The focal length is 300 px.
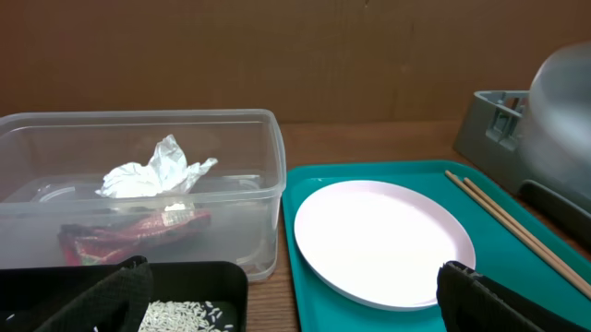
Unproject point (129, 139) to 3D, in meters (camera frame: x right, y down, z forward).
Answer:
(-0.214, -0.035, 0.382)

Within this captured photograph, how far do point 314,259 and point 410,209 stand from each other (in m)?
0.149

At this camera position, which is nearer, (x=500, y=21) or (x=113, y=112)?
(x=113, y=112)

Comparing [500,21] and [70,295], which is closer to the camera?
[70,295]

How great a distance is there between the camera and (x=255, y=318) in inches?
10.18

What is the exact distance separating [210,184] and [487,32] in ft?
1.944

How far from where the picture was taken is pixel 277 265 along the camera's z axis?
12.17 inches

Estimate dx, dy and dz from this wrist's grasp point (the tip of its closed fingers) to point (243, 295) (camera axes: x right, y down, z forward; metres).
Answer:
(-0.043, 0.073, 0.153)

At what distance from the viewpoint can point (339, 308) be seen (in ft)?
0.883

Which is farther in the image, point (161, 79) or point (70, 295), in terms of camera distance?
point (161, 79)

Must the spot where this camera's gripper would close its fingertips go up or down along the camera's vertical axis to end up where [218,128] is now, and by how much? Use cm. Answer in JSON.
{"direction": "up", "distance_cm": 8.3}

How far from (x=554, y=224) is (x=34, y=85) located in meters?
0.858

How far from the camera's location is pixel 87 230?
0.234m

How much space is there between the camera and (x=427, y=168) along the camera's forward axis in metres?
0.470

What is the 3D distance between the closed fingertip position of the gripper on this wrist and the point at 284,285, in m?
0.209

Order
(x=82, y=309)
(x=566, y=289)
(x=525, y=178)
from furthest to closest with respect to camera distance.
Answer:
1. (x=525, y=178)
2. (x=566, y=289)
3. (x=82, y=309)

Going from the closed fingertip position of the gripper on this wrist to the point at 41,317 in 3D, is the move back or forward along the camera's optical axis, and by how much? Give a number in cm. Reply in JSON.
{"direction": "back", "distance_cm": 3.8}

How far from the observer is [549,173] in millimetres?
385

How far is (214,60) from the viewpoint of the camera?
0.549 meters

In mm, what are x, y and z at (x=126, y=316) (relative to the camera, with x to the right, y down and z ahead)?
(-47, 42, 82)

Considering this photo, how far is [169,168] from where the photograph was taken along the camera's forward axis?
0.345 meters

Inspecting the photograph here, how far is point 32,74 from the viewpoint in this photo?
534 mm

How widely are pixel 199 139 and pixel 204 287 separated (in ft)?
0.656

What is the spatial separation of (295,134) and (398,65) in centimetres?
24.7

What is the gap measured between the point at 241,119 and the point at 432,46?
426 mm

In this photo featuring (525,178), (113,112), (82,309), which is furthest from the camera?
(525,178)

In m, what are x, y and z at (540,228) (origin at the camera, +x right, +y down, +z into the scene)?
(0.289, 0.073, 0.351)
